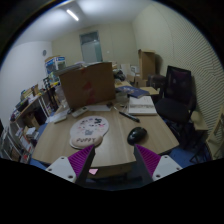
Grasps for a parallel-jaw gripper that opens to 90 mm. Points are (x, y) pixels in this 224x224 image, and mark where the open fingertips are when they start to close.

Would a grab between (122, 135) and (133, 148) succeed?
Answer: No

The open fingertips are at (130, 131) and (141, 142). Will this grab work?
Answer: Yes

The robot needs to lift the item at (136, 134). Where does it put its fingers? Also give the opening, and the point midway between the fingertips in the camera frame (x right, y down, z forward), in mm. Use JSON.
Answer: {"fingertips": [[127, 133], [140, 143]], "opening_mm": 82, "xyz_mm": [92, 115, 360]}

